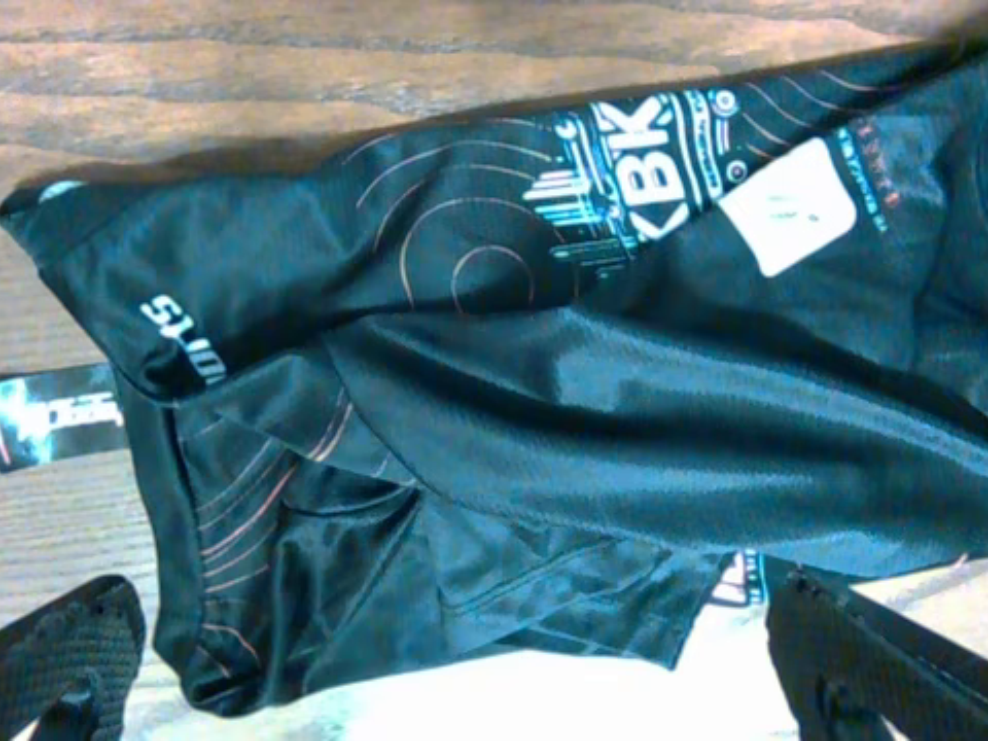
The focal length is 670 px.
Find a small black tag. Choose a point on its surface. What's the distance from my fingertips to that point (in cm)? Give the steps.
Where the fingertips would meet: pixel (451, 608), depth ~ 9.5 cm
Small black tag: pixel (54, 418), depth ~ 21.9 cm
Ahead = object depth - fingertip depth = 21.9 - 9.5 = 12.4 cm
Right of the fingertips ~ -13.2 cm
Down from the fingertips ~ -1.8 cm
Distance = sqrt(ahead**2 + right**2 + down**2) = sqrt(12.4**2 + (-13.2)**2 + (-1.8)**2) = 18.2 cm
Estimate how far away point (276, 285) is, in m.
0.204
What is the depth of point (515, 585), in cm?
23.9
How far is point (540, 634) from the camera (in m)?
0.253
